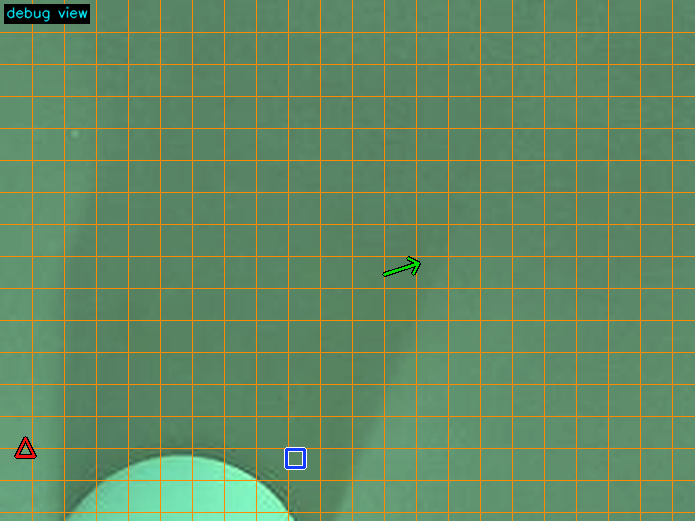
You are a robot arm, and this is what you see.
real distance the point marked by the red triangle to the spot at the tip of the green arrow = 101 millimeters
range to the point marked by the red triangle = 289 millimeters
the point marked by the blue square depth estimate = 294 millimeters
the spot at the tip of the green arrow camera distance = 286 millimeters
